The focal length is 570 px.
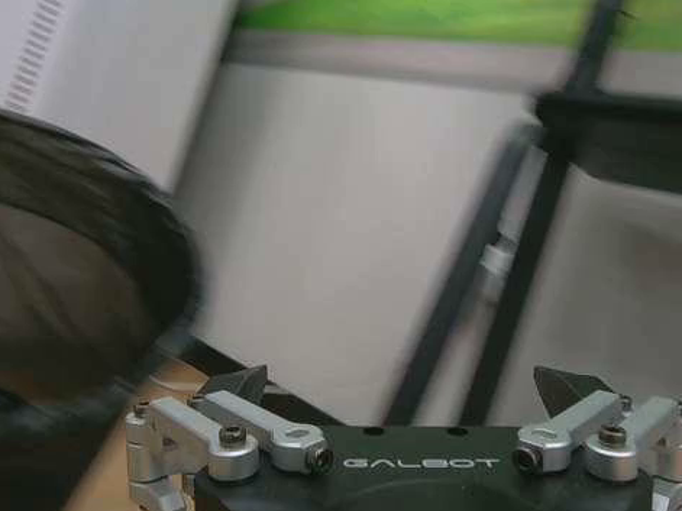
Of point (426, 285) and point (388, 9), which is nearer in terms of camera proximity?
point (426, 285)

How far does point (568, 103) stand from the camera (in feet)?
1.844

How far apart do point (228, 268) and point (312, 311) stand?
26.2cm

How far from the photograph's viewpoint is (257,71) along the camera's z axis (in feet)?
4.306

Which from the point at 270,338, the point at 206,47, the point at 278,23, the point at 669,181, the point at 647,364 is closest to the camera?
the point at 669,181

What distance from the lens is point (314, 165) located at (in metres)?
1.159

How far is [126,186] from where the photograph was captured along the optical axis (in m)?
0.385

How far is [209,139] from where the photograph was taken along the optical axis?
137.6cm

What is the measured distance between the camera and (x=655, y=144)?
0.566 meters

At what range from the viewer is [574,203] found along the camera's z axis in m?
0.834

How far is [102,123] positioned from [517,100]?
27.00 inches

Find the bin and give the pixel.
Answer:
[49,332]

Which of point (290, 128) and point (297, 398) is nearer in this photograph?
point (297, 398)

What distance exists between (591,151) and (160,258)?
52.8cm

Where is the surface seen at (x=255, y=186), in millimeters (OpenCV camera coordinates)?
(-186, -152, 1253)

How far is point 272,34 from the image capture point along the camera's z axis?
4.277ft

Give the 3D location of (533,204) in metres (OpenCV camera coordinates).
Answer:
(0.257, -0.067, 0.740)

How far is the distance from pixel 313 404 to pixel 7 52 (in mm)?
764
